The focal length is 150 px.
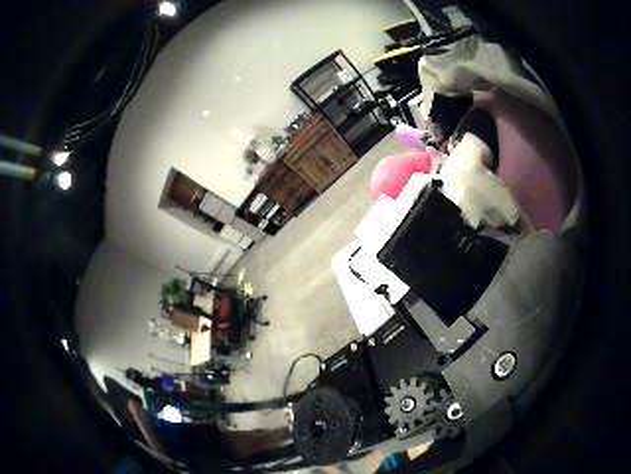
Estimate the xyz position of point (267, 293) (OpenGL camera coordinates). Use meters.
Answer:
(-0.688, -0.894, -2.059)

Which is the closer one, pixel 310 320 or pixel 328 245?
pixel 310 320

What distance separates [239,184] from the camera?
2.15m

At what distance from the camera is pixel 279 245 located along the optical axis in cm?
247.7

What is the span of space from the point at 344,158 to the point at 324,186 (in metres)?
0.52

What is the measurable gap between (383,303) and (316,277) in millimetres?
1296

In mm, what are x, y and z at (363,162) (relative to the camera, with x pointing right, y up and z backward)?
(748, 1045, -2047)

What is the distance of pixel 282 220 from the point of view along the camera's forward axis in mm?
2733

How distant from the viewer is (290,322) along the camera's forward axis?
4.992 feet

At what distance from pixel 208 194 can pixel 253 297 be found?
1.86m

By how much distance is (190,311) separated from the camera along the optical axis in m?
1.37

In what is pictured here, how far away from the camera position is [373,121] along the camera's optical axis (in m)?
2.13

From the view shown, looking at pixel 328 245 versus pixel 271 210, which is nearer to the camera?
pixel 328 245

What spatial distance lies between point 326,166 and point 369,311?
2.09 meters

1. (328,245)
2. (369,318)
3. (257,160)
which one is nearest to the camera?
(369,318)

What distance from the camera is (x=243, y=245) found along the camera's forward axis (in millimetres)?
3162

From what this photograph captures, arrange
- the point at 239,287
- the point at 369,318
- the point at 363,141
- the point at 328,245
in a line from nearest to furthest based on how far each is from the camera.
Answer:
the point at 369,318 → the point at 328,245 → the point at 363,141 → the point at 239,287

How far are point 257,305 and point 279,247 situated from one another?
983 mm

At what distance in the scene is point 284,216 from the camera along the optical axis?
268.0 centimetres

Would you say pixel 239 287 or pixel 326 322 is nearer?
pixel 326 322

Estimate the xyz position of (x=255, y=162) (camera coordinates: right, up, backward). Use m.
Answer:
(-0.880, 1.051, -2.036)

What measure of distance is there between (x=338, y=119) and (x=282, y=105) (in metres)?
0.88

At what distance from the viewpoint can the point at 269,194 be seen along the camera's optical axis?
2246mm
